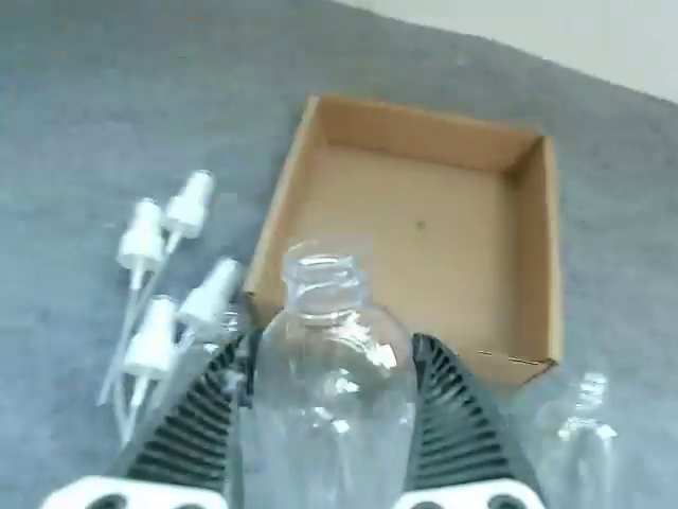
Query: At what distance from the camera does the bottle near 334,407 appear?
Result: 115 millimetres
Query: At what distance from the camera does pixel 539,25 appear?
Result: 384 millimetres
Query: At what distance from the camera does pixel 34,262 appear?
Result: 282 millimetres
